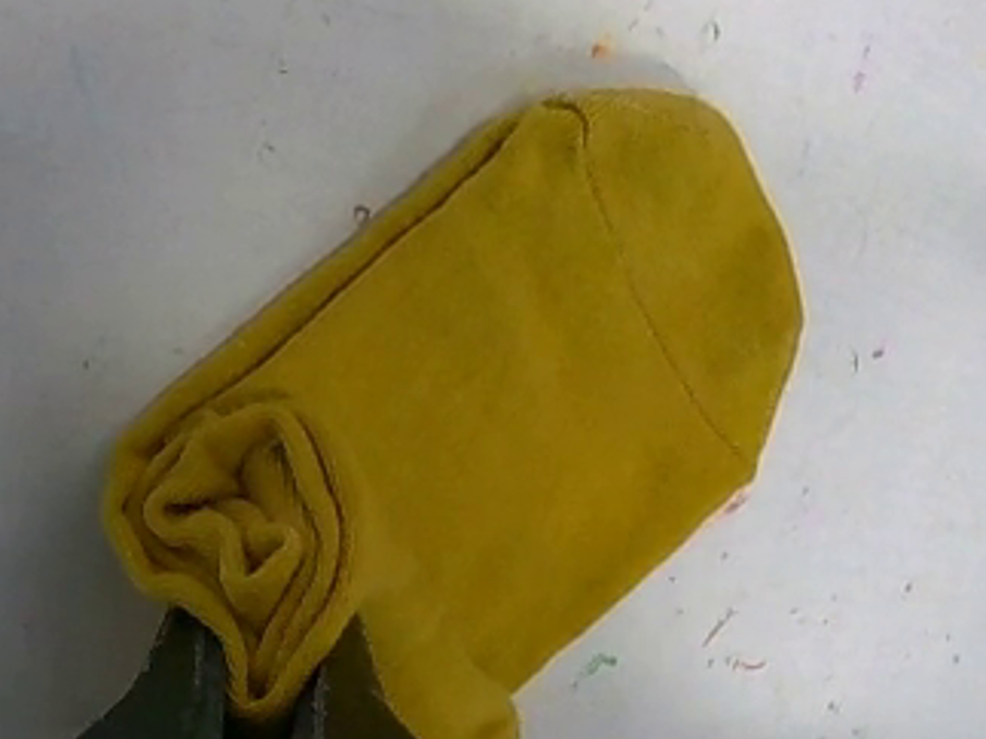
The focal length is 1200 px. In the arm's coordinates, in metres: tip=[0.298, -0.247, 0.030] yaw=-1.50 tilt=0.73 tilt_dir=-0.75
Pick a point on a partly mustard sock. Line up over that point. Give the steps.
Partly mustard sock: pixel (468, 432)
Going straight down, the gripper lands at: (204, 561)
Gap right in the image ≈ 0.037 m
Gap up in the image ≈ 0.014 m
Image right, in the arm's axes = (cos(yaw), sin(yaw)) = (cos(-1.50), sin(-1.50)) = (0.071, -0.997)
Image up, in the arm's axes = (-sin(yaw), cos(yaw)) = (0.997, 0.071)
Move = gap right × image right + gap up × image up = 0.037 × (0.071, -0.997) + 0.014 × (0.997, 0.071) = (0.017, -0.036) m
New position = tip + move = (0.298, -0.247) + (0.017, -0.036) = (0.315, -0.283) m
Distance to move = √(0.017² + (-0.036)²) = 0.040 m
Lined up already (within 0.02 m)? 0.040 ≥ 0.02, so no
